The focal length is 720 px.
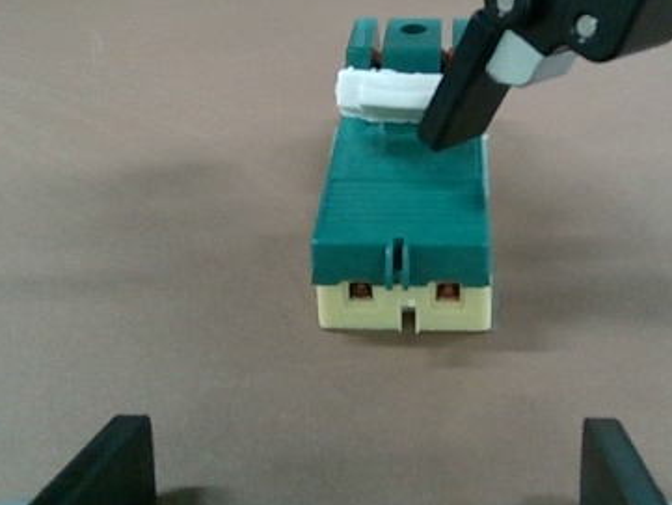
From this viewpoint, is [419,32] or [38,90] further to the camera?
[38,90]

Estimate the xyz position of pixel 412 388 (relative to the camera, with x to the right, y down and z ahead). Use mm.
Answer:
(18, 32, 171)

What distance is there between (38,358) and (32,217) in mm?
64

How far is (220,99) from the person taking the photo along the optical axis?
0.295 metres

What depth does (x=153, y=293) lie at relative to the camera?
0.204 metres

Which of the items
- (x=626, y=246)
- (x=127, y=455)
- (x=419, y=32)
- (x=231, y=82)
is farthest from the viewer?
(x=231, y=82)

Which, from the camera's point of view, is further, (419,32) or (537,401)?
(419,32)

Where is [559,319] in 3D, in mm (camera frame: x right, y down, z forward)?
(58, 17, 185)

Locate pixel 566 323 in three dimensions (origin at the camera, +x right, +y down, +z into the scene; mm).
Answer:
(60, 18, 184)

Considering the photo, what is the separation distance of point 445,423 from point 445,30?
23.4 centimetres

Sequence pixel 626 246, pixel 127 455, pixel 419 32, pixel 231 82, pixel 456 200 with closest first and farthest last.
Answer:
pixel 127 455, pixel 456 200, pixel 626 246, pixel 419 32, pixel 231 82

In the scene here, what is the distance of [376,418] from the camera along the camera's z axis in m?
0.166

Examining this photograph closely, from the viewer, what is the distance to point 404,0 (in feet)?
1.237

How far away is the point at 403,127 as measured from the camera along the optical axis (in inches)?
8.11

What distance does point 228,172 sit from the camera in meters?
0.251

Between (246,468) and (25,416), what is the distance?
0.178 feet

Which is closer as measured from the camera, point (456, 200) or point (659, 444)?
point (659, 444)

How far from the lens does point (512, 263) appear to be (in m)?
0.204

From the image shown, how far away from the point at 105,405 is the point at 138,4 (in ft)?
0.906

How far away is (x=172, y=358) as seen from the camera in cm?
18.5

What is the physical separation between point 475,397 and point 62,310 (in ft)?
0.364

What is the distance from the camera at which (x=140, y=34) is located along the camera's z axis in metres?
0.354

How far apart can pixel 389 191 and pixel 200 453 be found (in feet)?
0.248
